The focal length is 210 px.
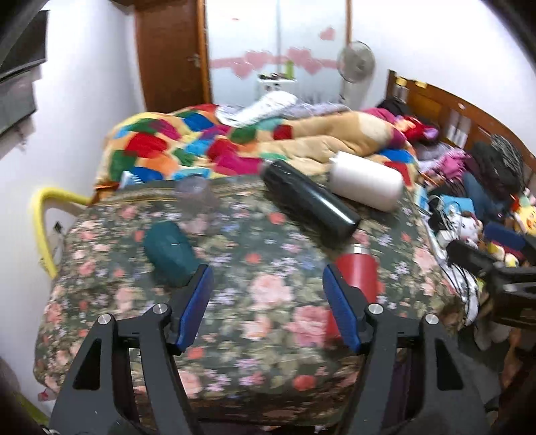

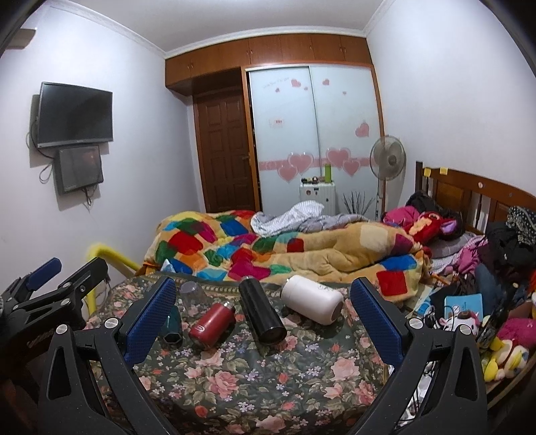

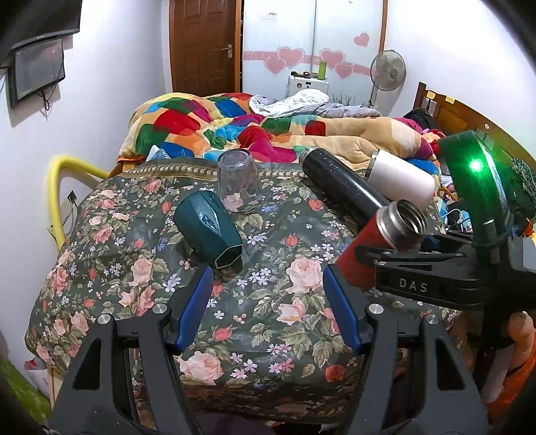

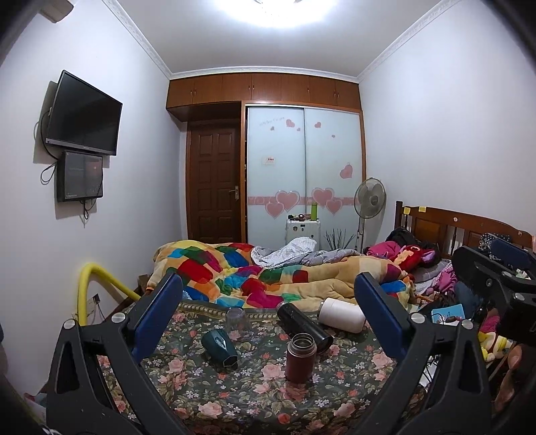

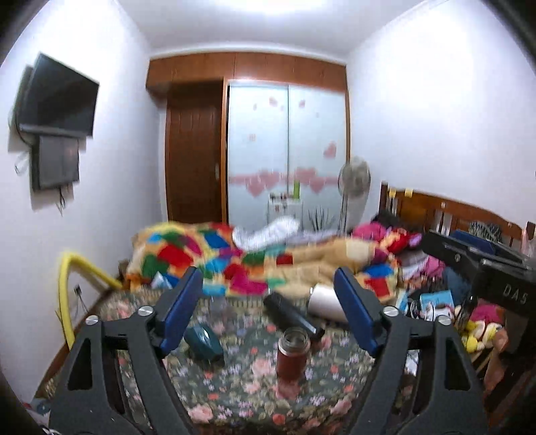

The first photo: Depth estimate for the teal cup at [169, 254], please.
About 9.2 inches.
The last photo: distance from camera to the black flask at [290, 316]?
About 17.9 inches.
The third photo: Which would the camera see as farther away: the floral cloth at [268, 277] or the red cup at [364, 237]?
The floral cloth.
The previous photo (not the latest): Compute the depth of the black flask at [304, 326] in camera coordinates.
About 18.4 inches.
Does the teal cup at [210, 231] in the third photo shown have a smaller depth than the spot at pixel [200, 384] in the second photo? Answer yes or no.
Yes.
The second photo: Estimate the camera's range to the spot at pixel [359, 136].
About 78.3 inches.
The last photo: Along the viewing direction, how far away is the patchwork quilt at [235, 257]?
About 39.7 inches.
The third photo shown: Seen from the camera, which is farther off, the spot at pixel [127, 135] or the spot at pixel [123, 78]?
The spot at pixel [123, 78].
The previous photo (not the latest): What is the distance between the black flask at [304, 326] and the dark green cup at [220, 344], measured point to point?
About 8.4 inches.
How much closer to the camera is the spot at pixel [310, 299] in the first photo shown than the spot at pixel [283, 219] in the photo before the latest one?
85.9 inches.
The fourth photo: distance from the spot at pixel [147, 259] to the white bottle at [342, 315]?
About 78.9 inches.
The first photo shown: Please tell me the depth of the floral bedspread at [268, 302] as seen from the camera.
About 9.8 inches.
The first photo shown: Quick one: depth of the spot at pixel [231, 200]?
About 15.0 inches.
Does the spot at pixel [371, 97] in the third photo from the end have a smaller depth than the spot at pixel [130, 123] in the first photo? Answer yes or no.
No.
